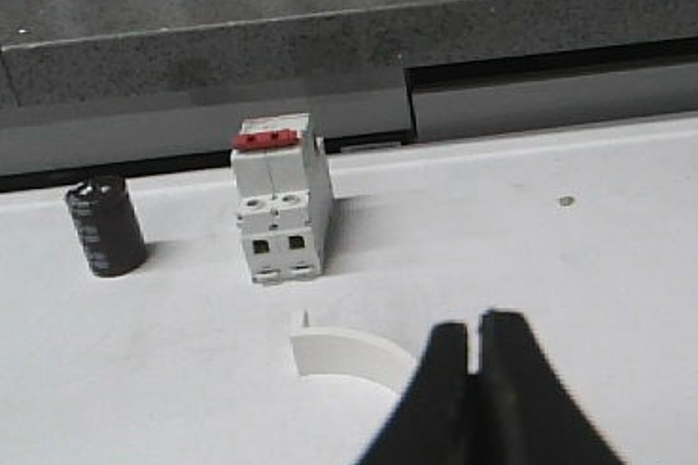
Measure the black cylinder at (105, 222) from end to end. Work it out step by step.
True size ≈ 5.4 cm
Opposite edges: (91, 178), (122, 275)
Size in pixels = √((122 - 91)² + (275 - 178)²) = 102 px
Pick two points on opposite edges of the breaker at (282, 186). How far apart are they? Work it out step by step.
True size ≈ 8.1 cm
Opposite edges: (276, 117), (291, 277)
Size in pixels = √((291 - 276)² + (277 - 117)²) = 161 px
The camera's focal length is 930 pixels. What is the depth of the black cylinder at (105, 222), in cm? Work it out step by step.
Distance = focal length × true size / size in pixels = 930 × 5.4 / 102 = 49.2 cm
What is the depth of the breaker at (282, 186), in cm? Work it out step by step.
Distance = focal length × true size / size in pixels = 930 × 8.1 / 161 = 46.8 cm
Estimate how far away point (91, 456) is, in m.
0.375
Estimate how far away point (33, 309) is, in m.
0.475
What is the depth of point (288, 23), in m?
0.543
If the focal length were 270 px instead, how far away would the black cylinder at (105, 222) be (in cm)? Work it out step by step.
Distance = focal length × true size / size in pixels = 270 × 5.4 / 102 = 14.3 cm
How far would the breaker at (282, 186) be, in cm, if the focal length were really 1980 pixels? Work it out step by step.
Distance = focal length × true size / size in pixels = 1980 × 8.1 / 161 = 99.6 cm
